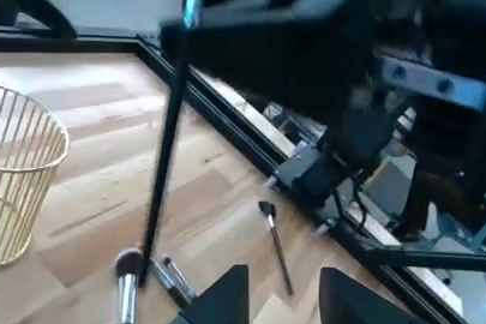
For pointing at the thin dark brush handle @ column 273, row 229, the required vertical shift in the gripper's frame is down.
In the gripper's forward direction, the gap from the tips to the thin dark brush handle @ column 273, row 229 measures 384mm.
